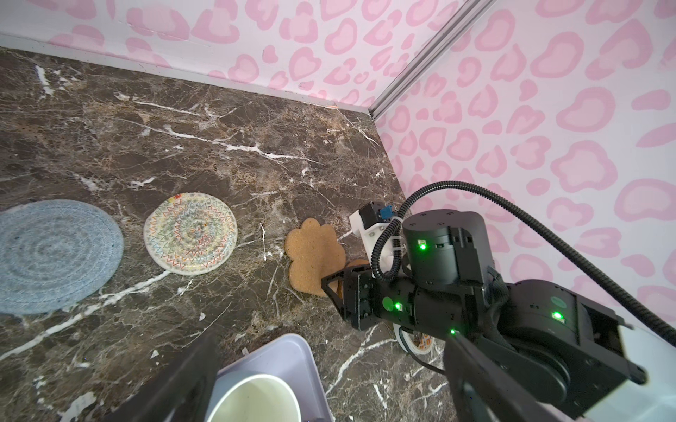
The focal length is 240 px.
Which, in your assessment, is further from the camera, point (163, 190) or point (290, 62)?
point (290, 62)

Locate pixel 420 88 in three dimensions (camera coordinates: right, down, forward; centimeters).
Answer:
(24.6, -31.1, 63.9)

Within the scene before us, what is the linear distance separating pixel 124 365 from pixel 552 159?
0.724 meters

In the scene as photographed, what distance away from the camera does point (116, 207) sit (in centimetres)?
27.8

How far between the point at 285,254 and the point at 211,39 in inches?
13.84

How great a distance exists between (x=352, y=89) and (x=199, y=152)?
43.2 cm

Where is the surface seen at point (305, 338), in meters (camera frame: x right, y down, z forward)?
(-0.034, 0.174, 0.345)

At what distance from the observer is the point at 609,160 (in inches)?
16.16

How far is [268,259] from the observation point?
1.170 feet

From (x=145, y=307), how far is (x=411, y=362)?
0.429 metres

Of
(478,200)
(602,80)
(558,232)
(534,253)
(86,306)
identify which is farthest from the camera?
(478,200)

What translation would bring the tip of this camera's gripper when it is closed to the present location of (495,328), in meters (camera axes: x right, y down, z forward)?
(0.133, 0.037, 0.094)

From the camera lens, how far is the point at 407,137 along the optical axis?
687mm

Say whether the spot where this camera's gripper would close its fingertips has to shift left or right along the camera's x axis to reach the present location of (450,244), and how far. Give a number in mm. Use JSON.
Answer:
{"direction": "right", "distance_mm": 107}

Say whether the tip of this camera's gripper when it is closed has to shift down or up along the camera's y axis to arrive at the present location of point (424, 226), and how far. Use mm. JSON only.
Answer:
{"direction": "up", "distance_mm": 37}

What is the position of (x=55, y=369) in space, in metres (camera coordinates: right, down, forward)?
(-0.245, 0.133, 0.211)

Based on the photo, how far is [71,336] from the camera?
0.731ft

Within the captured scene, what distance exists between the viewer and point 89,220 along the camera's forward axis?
25.6cm

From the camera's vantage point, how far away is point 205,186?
1.129ft

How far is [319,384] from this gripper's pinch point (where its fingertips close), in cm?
28.2

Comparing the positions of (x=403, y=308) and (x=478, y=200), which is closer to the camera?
(x=403, y=308)

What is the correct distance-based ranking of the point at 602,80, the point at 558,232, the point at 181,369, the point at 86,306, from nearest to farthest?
1. the point at 181,369
2. the point at 86,306
3. the point at 602,80
4. the point at 558,232

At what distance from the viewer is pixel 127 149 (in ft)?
1.007

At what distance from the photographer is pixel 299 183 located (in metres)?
0.444

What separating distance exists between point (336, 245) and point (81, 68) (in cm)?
43.1

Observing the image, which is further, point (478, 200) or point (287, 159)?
point (478, 200)

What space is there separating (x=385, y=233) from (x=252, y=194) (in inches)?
8.71
